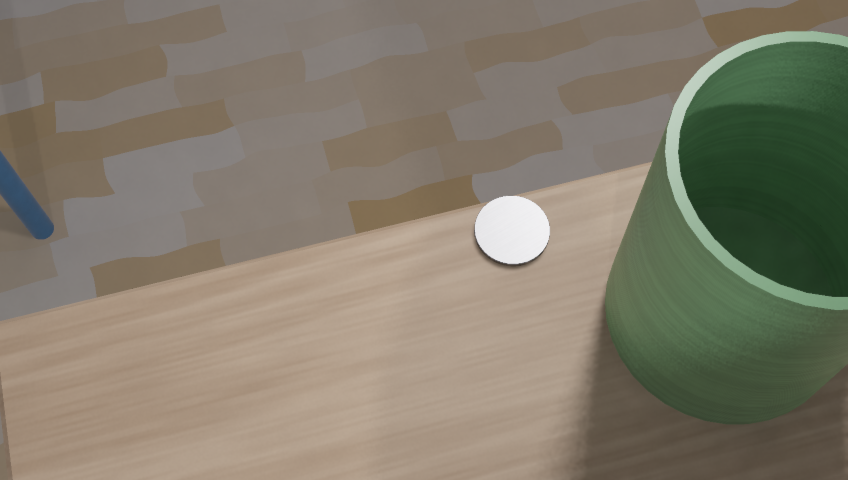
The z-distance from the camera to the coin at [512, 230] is 0.356 m.
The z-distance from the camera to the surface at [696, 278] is 0.263 m.
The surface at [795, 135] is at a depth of 0.311 m.
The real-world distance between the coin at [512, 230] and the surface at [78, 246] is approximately 1.065 m.
